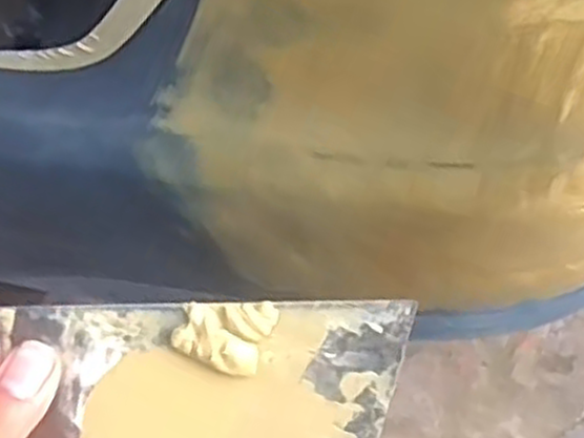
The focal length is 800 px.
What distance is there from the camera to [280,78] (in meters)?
0.385

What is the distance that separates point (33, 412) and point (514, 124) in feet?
0.818

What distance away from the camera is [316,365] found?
0.266m

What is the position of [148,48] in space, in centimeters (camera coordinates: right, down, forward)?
(-6.8, -8.1, 38.8)

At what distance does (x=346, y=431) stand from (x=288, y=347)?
0.035 meters

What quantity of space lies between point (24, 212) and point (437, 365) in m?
0.581

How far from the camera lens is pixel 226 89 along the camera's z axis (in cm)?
39.9

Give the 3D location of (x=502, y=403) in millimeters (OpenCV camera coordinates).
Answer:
(261, 229, 975)

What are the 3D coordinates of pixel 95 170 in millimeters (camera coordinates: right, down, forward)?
(-114, -28, 476)

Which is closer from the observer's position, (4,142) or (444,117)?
(444,117)

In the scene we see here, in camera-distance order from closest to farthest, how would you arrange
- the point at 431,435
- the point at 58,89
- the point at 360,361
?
the point at 360,361 → the point at 58,89 → the point at 431,435

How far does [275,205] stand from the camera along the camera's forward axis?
0.481 metres

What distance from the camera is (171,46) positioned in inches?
15.02

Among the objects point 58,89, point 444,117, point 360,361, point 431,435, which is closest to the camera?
point 360,361

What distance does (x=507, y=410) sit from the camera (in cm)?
97.0

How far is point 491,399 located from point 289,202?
61.0 cm

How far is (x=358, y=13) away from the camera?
0.344 metres

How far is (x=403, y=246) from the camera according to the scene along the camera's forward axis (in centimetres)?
47.5

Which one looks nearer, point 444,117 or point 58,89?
point 444,117

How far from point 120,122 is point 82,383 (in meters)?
0.191

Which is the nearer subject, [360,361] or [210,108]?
[360,361]

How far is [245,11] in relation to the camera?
0.348 m

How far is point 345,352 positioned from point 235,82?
0.178 meters
